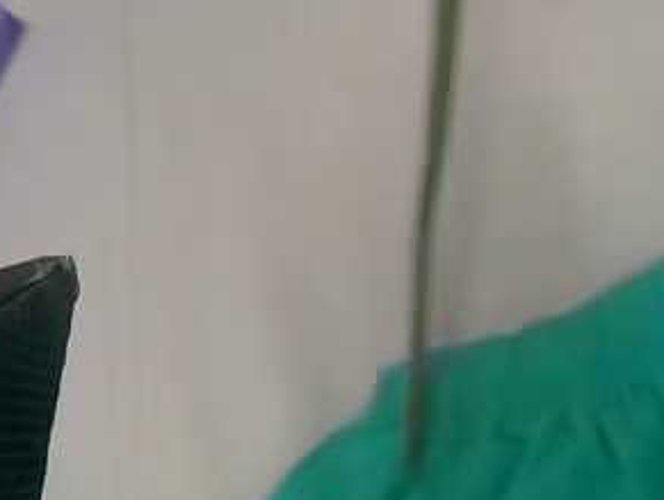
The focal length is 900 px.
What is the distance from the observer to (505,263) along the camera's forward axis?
0.892 ft

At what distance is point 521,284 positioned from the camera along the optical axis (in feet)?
0.88

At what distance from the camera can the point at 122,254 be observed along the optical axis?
363 millimetres

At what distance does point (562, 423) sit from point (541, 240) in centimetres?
6.1

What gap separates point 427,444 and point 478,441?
0.59 inches

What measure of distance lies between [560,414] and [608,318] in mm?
28

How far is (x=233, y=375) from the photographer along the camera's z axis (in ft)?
1.02

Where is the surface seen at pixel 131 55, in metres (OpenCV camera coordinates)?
(-0.094, -0.091, 0.413)

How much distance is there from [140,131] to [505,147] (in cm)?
17.2

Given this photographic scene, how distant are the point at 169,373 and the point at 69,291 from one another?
226 millimetres

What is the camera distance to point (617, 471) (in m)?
0.22

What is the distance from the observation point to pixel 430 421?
250mm

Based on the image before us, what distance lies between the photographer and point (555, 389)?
235mm

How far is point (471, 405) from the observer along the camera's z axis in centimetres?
24.5

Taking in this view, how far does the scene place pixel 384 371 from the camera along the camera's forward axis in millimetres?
270

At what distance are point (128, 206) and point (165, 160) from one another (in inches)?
0.97

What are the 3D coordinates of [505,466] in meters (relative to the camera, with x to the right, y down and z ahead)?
(0.043, 0.055, 0.230)

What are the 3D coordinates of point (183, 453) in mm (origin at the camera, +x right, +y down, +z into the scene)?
(-51, 69, 307)
